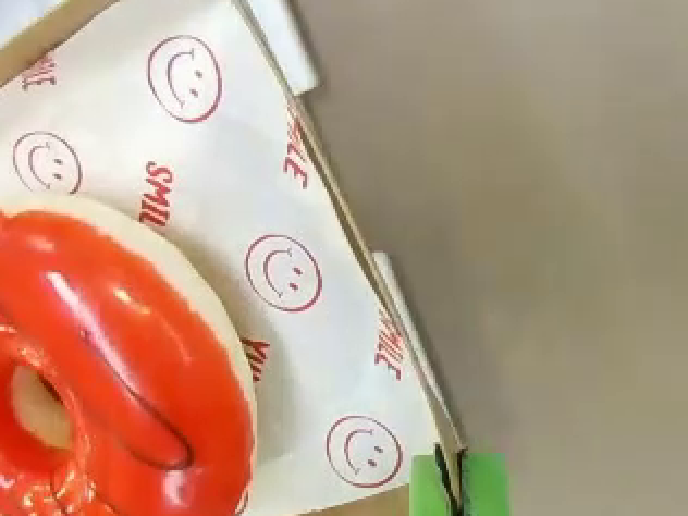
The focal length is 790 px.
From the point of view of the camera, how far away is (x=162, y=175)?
15.8cm

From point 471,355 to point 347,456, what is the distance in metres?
0.303

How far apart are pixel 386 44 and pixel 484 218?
0.372 ft

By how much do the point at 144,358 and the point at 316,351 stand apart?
0.040 metres

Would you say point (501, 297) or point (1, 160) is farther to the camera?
point (501, 297)

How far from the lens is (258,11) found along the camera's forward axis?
0.419 metres

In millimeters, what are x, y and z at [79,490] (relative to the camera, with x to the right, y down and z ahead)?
(-55, 47, 151)

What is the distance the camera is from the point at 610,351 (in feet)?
1.459

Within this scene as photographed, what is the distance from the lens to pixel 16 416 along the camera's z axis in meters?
0.164

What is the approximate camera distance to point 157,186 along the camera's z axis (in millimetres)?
159

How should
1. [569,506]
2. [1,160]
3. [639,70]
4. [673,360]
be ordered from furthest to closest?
[569,506]
[673,360]
[639,70]
[1,160]

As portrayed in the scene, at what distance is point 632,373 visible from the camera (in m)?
0.445

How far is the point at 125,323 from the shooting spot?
0.456ft

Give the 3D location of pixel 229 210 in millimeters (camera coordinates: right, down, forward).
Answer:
(-23, -10, 158)

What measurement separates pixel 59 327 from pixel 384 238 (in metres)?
0.332

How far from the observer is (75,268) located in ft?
0.459

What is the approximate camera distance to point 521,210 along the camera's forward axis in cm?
43.7

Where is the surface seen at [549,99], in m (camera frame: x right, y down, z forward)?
(0.112, -0.088, 0.416)

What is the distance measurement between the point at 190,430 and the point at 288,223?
45mm

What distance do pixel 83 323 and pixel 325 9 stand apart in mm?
334

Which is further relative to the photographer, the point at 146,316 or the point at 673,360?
the point at 673,360

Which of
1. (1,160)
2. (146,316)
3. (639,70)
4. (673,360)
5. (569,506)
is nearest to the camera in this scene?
(146,316)

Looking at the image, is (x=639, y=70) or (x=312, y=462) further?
(x=639, y=70)
